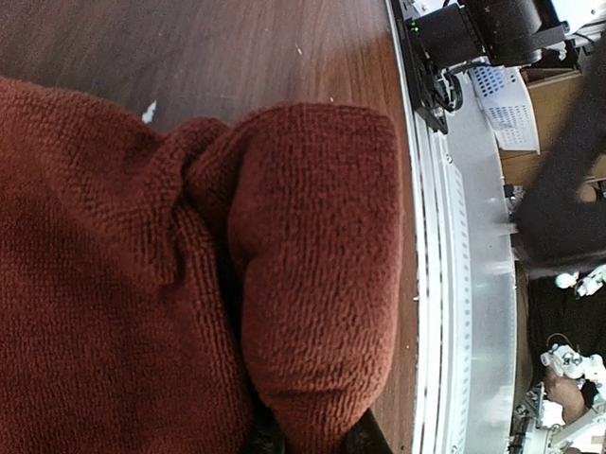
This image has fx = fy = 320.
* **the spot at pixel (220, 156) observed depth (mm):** 65
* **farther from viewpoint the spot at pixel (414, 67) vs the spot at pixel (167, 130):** spot at pixel (414, 67)
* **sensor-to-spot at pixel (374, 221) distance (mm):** 64
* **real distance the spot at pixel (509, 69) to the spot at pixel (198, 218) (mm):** 658
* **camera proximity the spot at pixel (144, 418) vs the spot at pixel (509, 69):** spot at pixel (144, 418)
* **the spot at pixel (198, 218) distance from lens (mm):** 69
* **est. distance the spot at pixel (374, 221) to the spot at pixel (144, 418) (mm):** 72
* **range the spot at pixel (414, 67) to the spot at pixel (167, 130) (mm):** 243
